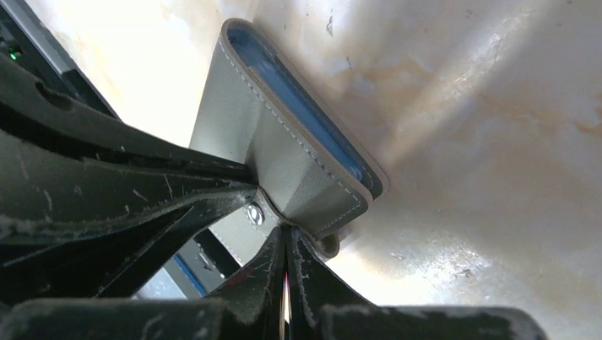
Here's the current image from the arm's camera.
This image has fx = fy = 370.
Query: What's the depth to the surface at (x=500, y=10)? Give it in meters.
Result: 0.076
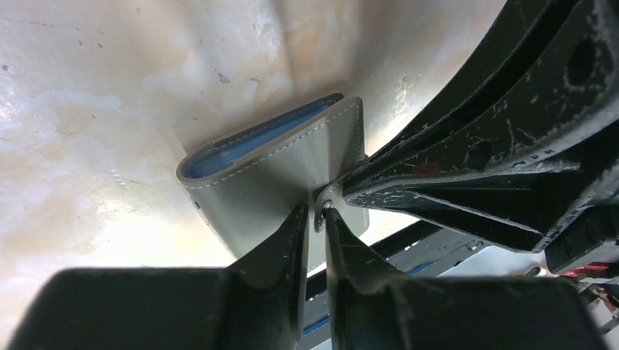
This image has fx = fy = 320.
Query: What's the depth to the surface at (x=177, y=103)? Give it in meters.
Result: 0.108
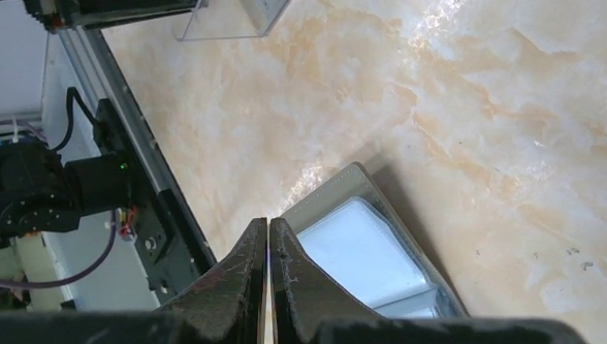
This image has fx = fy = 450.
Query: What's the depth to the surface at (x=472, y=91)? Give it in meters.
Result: 0.203
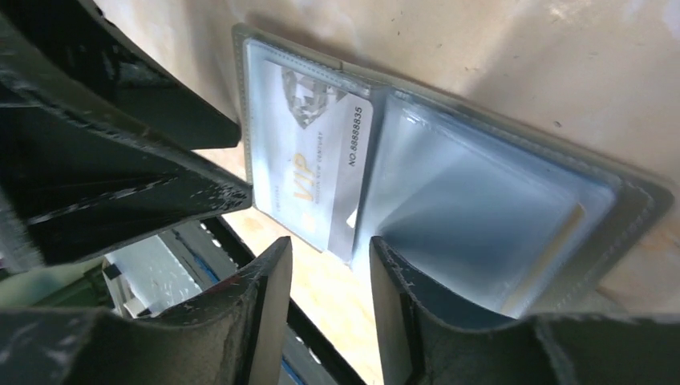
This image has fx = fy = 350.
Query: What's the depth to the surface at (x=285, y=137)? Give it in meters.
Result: 0.153
